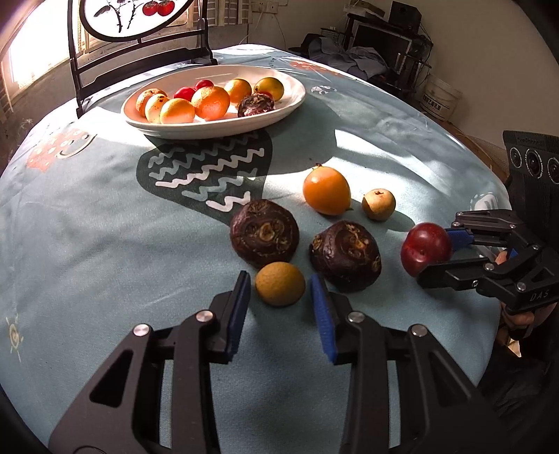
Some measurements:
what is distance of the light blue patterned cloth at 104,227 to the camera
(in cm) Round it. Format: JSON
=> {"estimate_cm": 14}
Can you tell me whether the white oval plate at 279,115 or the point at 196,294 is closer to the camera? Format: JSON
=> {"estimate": "point at 196,294"}
